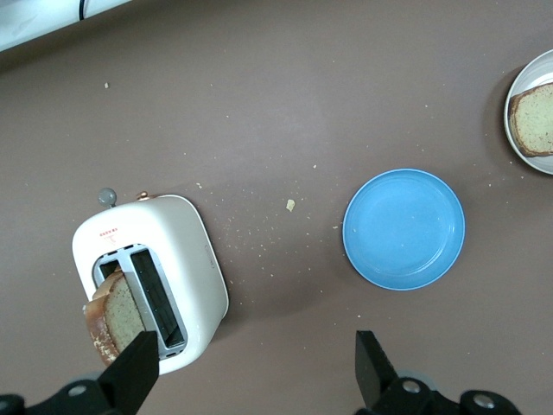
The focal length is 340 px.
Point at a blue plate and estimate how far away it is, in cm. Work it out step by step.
Location: (403, 220)
Edge pixels: (343, 229), (464, 229)
Apparent size = 464 - 343 = 121 px
Physical size ≈ 19.5 cm
Depth = focal length × physical size / apparent size = 340 × 19.5 / 121 = 54.8 cm
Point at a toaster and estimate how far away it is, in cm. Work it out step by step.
Location: (152, 237)
Edge pixels: (124, 204), (184, 366)
Apparent size = √((184 - 124)² + (366 - 204)²) = 173 px
Physical size ≈ 21.5 cm
Depth = focal length × physical size / apparent size = 340 × 21.5 / 173 = 42.3 cm
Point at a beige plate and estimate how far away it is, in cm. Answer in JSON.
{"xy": [537, 73], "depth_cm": 52.4}
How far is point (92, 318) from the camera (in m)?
0.343
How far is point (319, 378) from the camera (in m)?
0.588
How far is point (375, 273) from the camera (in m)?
0.558
